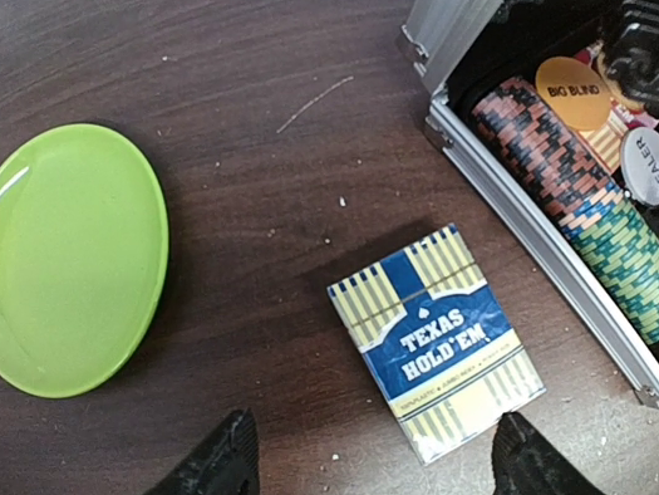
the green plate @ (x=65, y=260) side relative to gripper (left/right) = left
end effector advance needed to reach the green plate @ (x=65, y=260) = 10.1cm
